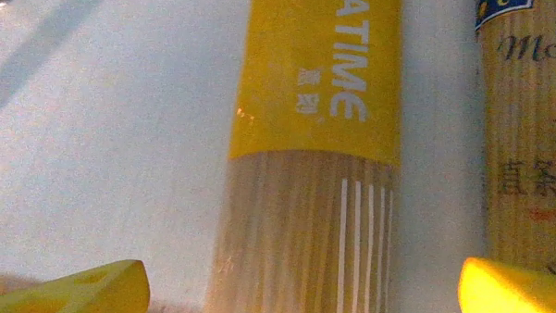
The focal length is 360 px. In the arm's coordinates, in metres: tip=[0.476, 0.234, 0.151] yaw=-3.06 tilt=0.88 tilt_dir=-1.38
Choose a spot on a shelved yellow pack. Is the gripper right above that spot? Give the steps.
Shelved yellow pack: pixel (319, 58)
Where the gripper would land: (317, 287)
Offset right in the picture: about 0.004 m
Offset up in the picture: about 0.095 m
Picture right, in the arm's axes = (cos(yaw), sin(yaw)) = (cos(-3.06), sin(-3.06)) = (-0.997, -0.082)
Picture up, in the arm's axes = (-sin(yaw), cos(yaw)) = (0.082, -0.997)
Move = offset right * picture right + offset up * picture up = 0.004 * (-0.997, -0.082) + 0.095 * (0.082, -0.997) = (0.004, -0.095) m
Goal = tip + move = (0.476, 0.234) + (0.004, -0.095) = (0.480, 0.139) m
Length of the move = sqrt(0.004^2 + (-0.095)^2) = 0.095 m
Lined up (within 0.02 m)? 0.095 >= 0.02, so no
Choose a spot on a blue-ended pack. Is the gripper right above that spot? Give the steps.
Blue-ended pack: pixel (532, 105)
Where the gripper would land: (317, 287)
Offset right in the picture: about 0.090 m
Offset up in the picture: about 0.068 m
Picture right, in the arm's axes = (cos(yaw), sin(yaw)) = (cos(-3.06), sin(-3.06)) = (-0.997, -0.082)
Picture up, in the arm's axes = (-sin(yaw), cos(yaw)) = (0.082, -0.997)
Move = offset right * picture right + offset up * picture up = 0.090 * (-0.997, -0.082) + 0.068 * (0.082, -0.997) = (-0.084, -0.075) m
Goal = tip + move = (0.476, 0.234) + (-0.084, -0.075) = (0.392, 0.159) m
Length of the move = sqrt((-0.084)^2 + (-0.075)^2) = 0.113 m
Lined up (within 0.02 m)? 0.113 >= 0.02, so no
